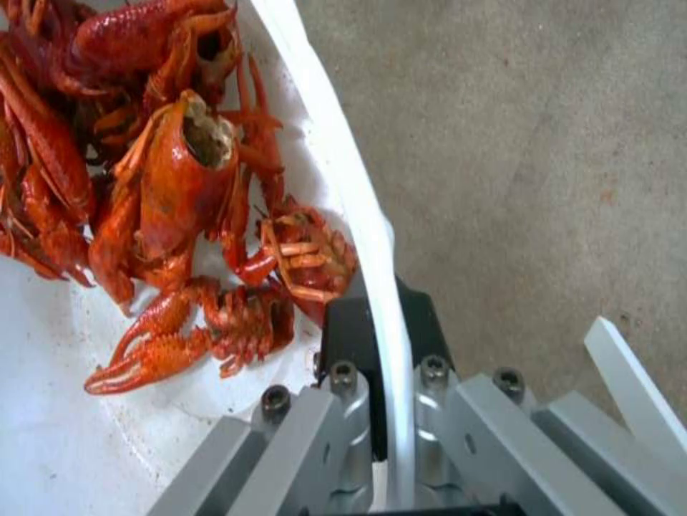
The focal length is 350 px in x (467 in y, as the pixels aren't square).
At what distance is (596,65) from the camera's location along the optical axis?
58.5 cm

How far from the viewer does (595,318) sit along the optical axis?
66.3 centimetres

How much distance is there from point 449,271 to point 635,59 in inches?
15.70

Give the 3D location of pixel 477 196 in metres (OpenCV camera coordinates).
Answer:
(0.257, -0.087, 0.668)

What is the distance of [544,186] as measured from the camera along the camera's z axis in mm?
638

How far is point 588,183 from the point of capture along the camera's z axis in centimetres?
62.2

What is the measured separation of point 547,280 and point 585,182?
0.147 meters

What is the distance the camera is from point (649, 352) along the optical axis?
66.3cm

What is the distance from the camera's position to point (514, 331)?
0.702m

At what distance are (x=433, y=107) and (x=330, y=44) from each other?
21.5 cm

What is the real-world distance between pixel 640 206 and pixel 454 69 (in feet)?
1.224

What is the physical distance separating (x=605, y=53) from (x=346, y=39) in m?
0.439

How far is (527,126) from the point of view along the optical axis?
0.625 m

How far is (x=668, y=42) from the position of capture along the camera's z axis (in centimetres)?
56.0

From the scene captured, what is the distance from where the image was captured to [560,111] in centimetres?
60.9

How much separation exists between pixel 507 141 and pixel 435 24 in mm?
203

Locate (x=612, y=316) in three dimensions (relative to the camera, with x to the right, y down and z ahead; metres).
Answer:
(0.509, 0.083, 0.659)

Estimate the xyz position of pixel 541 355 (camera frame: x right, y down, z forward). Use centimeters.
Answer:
(39.5, 14.5, 69.6)
